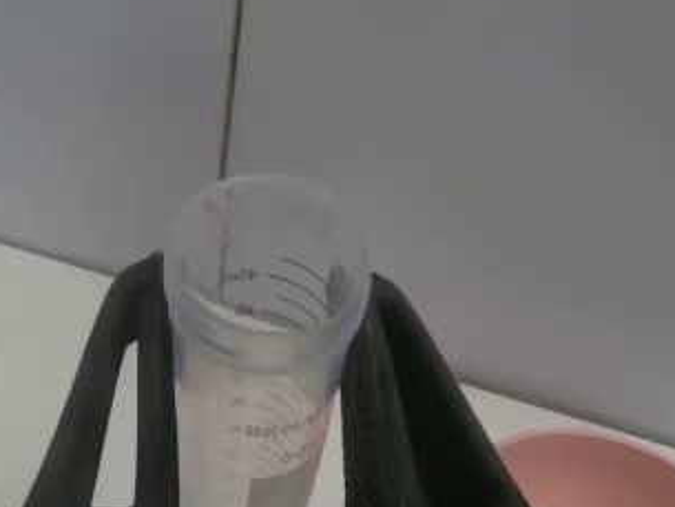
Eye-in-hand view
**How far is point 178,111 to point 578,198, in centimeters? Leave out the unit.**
18.7

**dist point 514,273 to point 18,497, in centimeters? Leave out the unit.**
27.7

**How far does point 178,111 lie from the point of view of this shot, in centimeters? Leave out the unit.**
35.1

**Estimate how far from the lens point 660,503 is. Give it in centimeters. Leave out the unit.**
35.7

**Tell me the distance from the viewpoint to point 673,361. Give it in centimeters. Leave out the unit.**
40.3

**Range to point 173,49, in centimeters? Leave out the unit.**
32.6

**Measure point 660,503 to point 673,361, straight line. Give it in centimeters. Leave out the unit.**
7.8

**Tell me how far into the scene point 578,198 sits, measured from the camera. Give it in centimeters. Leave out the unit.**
34.3

